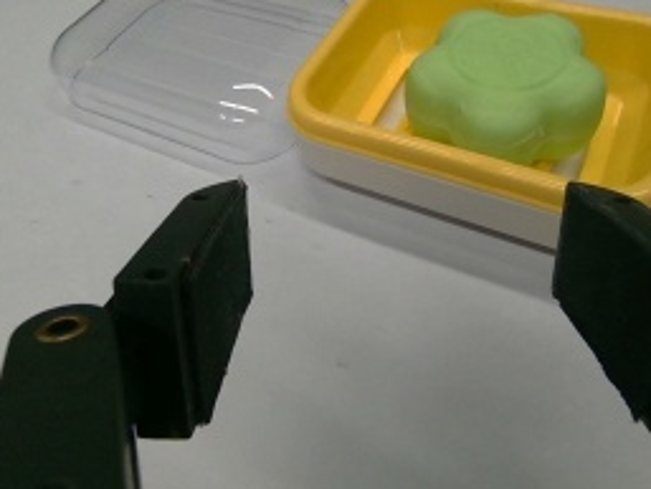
After a horizontal flip of the picture, would the lid sit further to the left or right than the green flower-shaped soap?
right
After rotating the image 180 degrees, is the green flower-shaped soap on the left or right of the lid?
left
With the green flower-shaped soap in the right hand and the yellow soap tray at (363, 150) in the left, each pinched across its width, which hand has the larger gap between its fingers, left arm or right arm?
left arm
Which fits the blank to make this false, farther from or closer to: 'the green flower-shaped soap is ___ the camera than the lid'?
farther from
Claim one says the green flower-shaped soap is the smaller object; claim two says the yellow soap tray at (363, 150) is the smaller object. Which is wrong, claim two or claim one?
claim two
